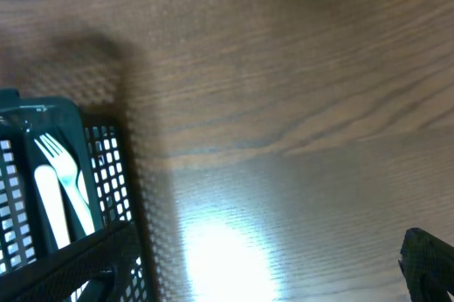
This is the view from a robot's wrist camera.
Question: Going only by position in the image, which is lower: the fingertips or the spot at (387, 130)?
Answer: The fingertips.

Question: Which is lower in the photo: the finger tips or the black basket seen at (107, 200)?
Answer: The finger tips.

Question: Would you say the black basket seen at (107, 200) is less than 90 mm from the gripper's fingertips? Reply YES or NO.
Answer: NO.

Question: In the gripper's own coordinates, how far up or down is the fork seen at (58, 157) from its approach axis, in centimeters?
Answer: 6.1 cm down.

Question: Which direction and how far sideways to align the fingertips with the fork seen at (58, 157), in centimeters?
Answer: 21.4 cm left.

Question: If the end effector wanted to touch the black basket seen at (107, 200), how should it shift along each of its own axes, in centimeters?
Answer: 13.8 cm left; 7.4 cm down; 12.7 cm forward.

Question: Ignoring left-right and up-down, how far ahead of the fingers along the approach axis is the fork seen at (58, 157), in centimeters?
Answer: 18.2 cm.

